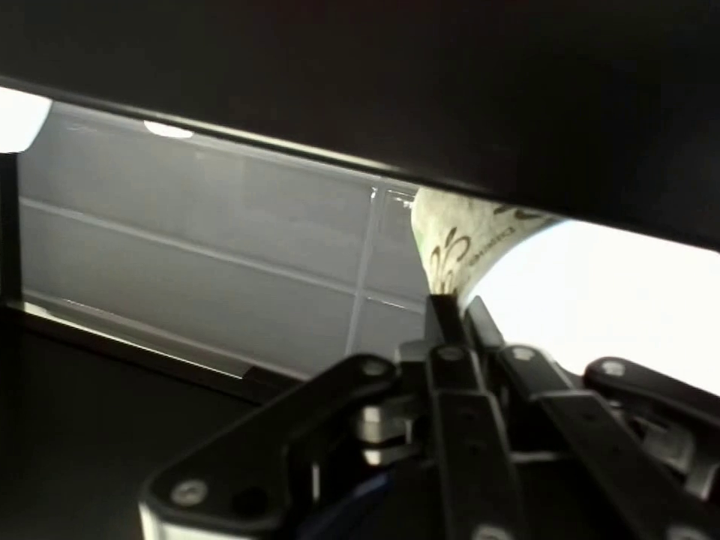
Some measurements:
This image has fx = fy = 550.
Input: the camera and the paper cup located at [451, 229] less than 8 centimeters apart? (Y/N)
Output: N
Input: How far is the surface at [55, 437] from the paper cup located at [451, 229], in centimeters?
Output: around 40.5 centimeters
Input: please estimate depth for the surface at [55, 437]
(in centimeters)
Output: around 44.3 centimeters
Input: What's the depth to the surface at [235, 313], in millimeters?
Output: around 566 millimeters
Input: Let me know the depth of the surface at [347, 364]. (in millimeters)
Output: around 122 millimeters
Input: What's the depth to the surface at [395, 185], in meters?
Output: around 0.480 meters
